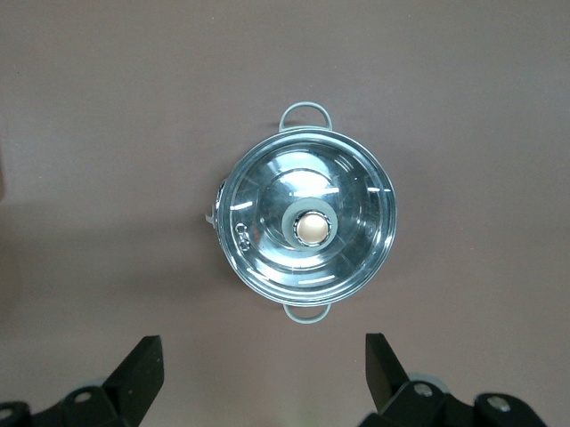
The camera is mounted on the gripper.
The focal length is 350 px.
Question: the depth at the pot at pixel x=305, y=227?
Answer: Approx. 40.8 centimetres

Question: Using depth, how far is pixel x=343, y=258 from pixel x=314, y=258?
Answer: Approx. 4.5 centimetres

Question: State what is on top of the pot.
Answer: A clear lid

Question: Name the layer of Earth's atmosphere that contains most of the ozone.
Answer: The stratosphere

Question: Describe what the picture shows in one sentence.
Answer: A pot with a clear lid and two loop handles sits on a plain brownish-grey surface, with black gripper fingers at the bottom edge.

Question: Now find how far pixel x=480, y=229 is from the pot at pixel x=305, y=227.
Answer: Approx. 38.4 centimetres

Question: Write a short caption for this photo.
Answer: Lidded pot seen from above

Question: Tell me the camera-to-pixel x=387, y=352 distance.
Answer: Approx. 12.7 centimetres

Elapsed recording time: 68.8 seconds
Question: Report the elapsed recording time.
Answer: The elapsed recording time is 68.8 seconds.

